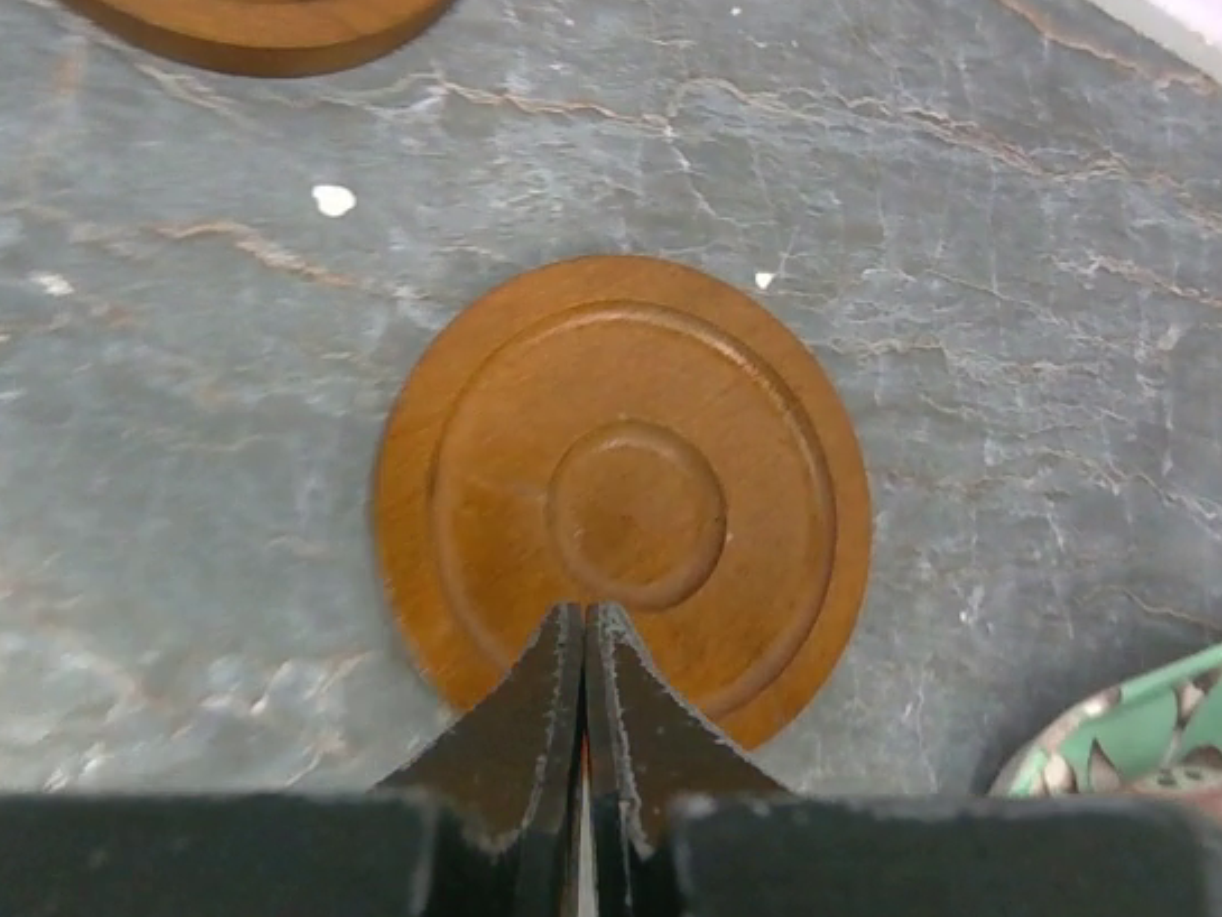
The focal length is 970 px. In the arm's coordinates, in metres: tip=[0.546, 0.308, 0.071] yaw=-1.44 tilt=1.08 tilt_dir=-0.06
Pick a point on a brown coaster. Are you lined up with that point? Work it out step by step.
Brown coaster: pixel (622, 460)
Spot straight below the gripper: (501, 632)
Offset right in the image: about 0.024 m
Offset up in the image: about 0.036 m
Image right, in the arm's axes = (cos(yaw), sin(yaw)) = (cos(-1.44), sin(-1.44)) = (0.130, -0.991)
Image up, in the arm's axes = (-sin(yaw), cos(yaw)) = (0.991, 0.130)
Move = offset right * image right + offset up * image up = 0.024 * (0.130, -0.991) + 0.036 * (0.991, 0.130) = (0.039, -0.019) m
Target = tip + move = (0.546, 0.308) + (0.039, -0.019) = (0.585, 0.289) m
Length of the move = sqrt(0.039^2 + (-0.019)^2) = 0.043 m
Lined up (within 0.02 m)? 0.043 >= 0.02, so no
